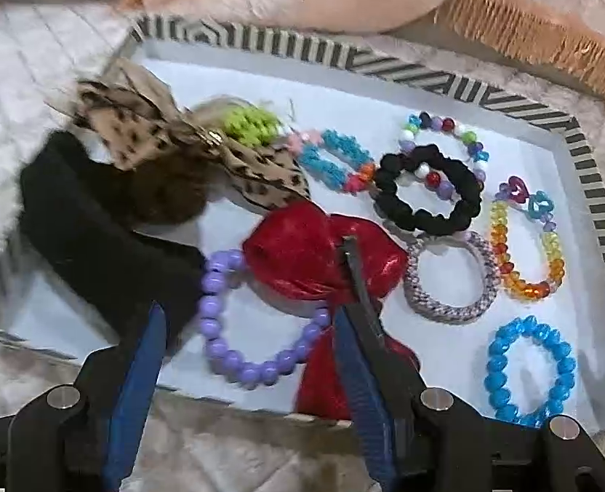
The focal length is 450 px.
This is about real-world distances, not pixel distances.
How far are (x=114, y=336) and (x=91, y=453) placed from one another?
13.4cm

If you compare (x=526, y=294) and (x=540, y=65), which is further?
(x=540, y=65)

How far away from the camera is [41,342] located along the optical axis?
18.0 cm

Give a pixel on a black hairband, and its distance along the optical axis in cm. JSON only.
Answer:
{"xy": [93, 228], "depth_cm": 15.4}

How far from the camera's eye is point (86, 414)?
7.2 centimetres

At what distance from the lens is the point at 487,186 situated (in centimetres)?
27.8

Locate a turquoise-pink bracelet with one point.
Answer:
(331, 161)

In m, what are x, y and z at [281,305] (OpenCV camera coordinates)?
(-0.010, 0.028, 0.213)

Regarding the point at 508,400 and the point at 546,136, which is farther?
the point at 546,136

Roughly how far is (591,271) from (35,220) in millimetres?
314

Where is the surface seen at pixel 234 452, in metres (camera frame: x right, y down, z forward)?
(-0.027, 0.089, 0.177)

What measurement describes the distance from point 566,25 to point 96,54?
39.9cm

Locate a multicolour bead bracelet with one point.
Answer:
(449, 128)

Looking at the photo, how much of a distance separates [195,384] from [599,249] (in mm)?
255

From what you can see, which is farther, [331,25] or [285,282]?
[331,25]

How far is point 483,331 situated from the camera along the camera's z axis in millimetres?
224

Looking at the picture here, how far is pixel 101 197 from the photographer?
0.159 meters

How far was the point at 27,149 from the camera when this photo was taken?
0.235 metres

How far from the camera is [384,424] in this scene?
7.9 cm

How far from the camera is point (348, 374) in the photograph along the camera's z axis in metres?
0.106
